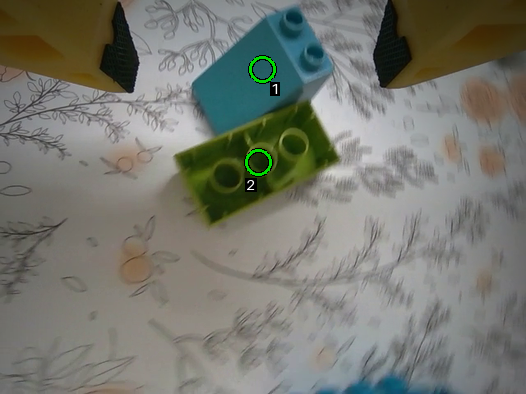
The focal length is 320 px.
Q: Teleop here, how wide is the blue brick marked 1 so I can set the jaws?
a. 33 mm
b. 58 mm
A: a
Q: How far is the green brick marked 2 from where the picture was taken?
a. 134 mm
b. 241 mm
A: a
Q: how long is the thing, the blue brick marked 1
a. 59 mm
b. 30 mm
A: a
